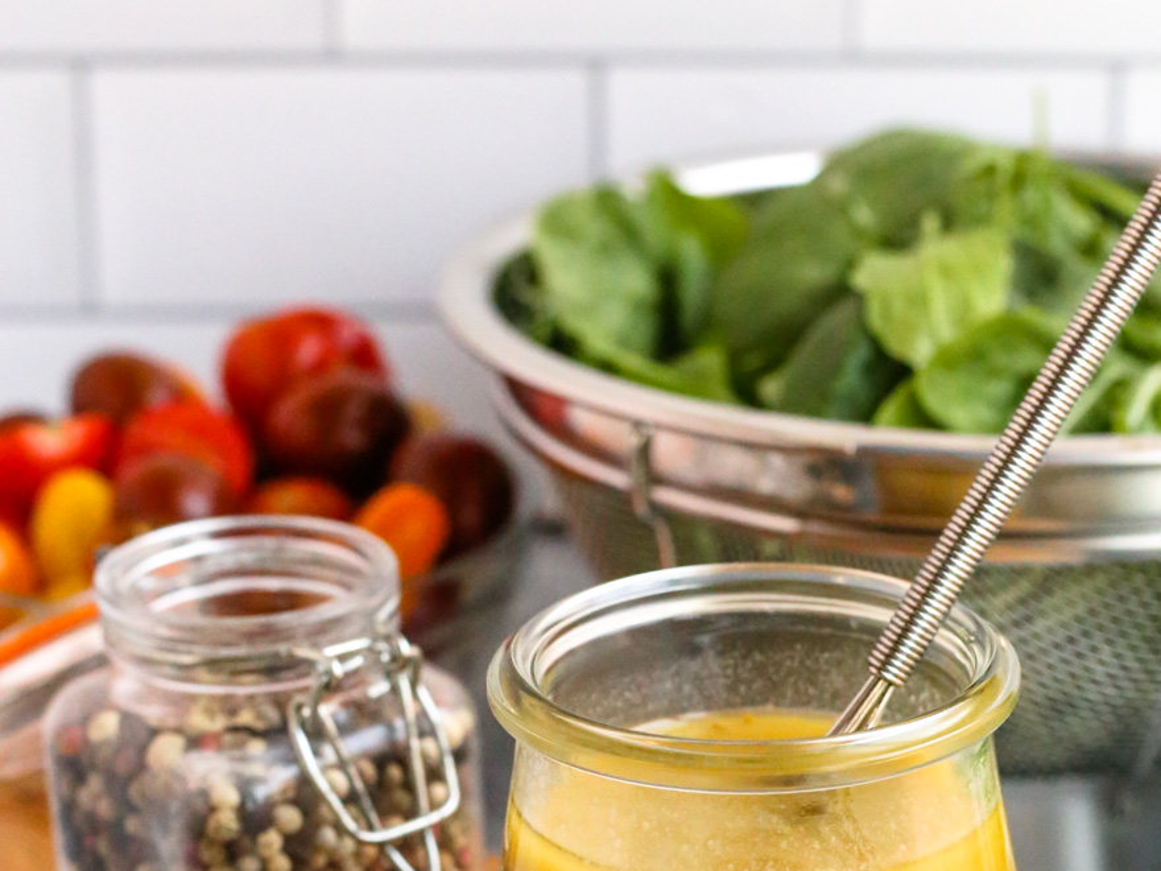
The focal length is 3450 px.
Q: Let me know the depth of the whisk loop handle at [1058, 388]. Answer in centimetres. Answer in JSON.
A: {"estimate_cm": 43.1}
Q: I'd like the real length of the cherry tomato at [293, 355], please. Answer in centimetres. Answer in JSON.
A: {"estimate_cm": 3.1}
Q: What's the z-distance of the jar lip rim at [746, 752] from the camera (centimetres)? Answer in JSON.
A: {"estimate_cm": 42.6}
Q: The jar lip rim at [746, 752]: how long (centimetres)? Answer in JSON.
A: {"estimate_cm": 6.8}
